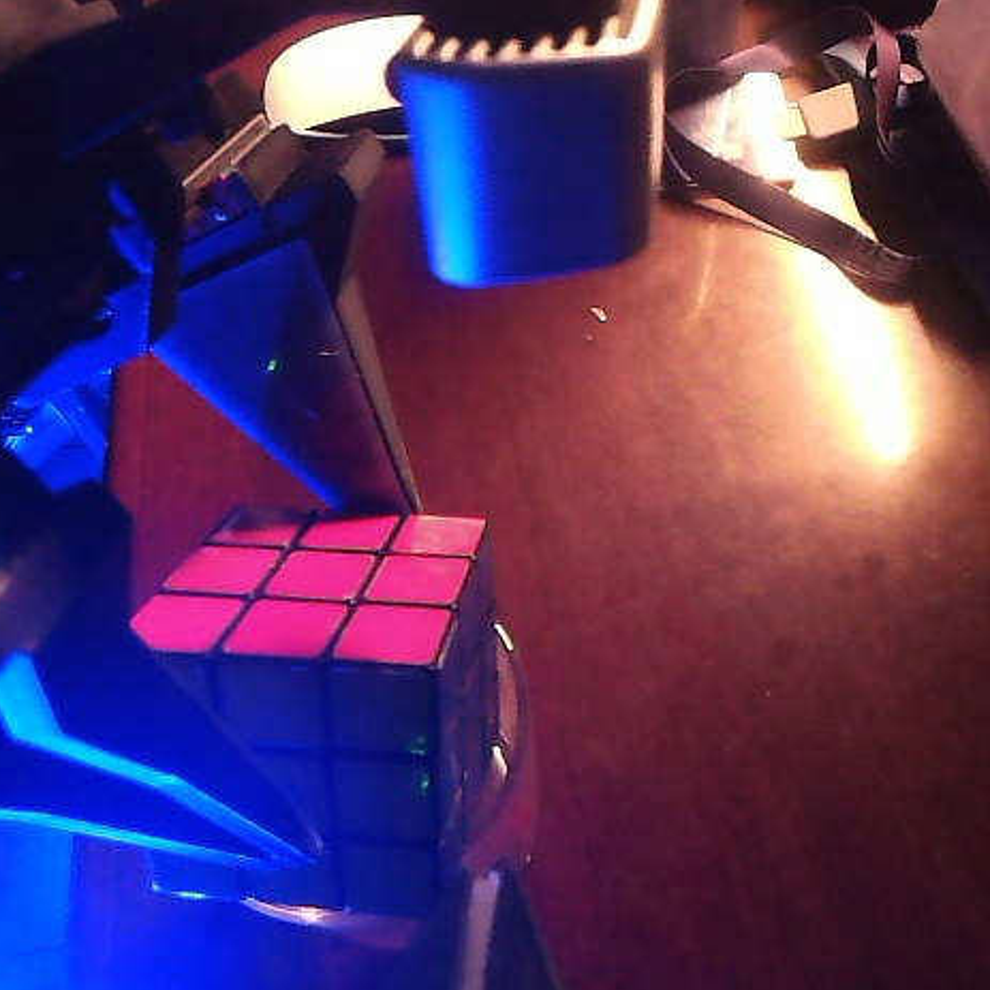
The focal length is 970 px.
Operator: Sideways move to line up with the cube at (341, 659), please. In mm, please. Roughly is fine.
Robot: Approximately 33 millimeters to the left.
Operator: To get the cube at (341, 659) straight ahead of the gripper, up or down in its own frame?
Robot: You'd move down.
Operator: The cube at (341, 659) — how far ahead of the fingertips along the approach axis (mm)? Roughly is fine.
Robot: The cube at (341, 659) is 65 millimeters ahead.
